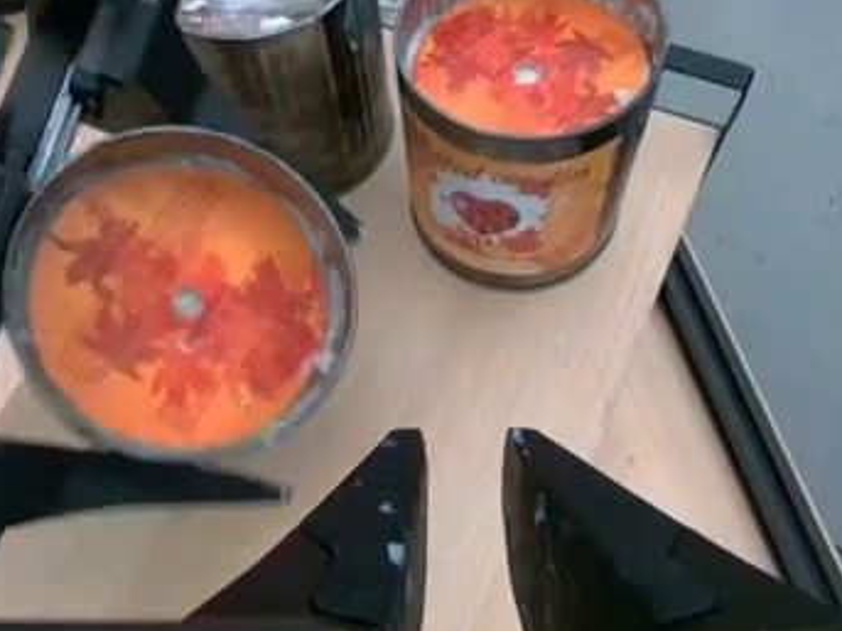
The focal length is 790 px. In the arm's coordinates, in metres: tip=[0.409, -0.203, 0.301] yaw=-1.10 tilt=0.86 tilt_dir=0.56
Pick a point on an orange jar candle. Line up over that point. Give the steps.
Orange jar candle: at (182, 298)
Where the gripper would land: (463, 620)
Offset right in the picture ≈ -0.067 m
Offset up in the picture ≈ 0.064 m
Picture right, in the arm's axes = (cos(yaw), sin(yaw)) = (cos(-1.10), sin(-1.10)) = (0.454, -0.891)
Picture up, in the arm's axes = (-sin(yaw), cos(yaw)) = (0.891, 0.454)
Move = offset right × picture right + offset up × picture up = -0.067 × (0.454, -0.891) + 0.064 × (0.891, 0.454) = (0.027, 0.089) m
Target = tip + move = (0.409, -0.203) + (0.027, 0.089) = (0.436, -0.114) m
Distance to move = √(0.027² + 0.089²) = 0.093 m
Already lined up (within 0.02 m)? 0.093 ≥ 0.02, so no
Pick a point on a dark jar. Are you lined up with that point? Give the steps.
Dark jar: at (268, 25)
Where the gripper would land: (463, 620)
Offset right in the picture ≈ -0.051 m
Offset up in the picture ≈ 0.153 m
Picture right, in the arm's axes = (cos(yaw), sin(yaw)) = (cos(-1.10), sin(-1.10)) = (0.454, -0.891)
Picture up, in the arm's axes = (-sin(yaw), cos(yaw)) = (0.891, 0.454)
Move = offset right × picture right + offset up × picture up = -0.051 × (0.454, -0.891) + 0.153 × (0.891, 0.454) = (0.113, 0.115) m
Target = tip + move = (0.409, -0.203) + (0.113, 0.115) = (0.522, -0.088) m
Distance to move = √(0.113² + 0.115²) = 0.161 m
Lined up (within 0.02 m)? 0.161 ≥ 0.02, so no
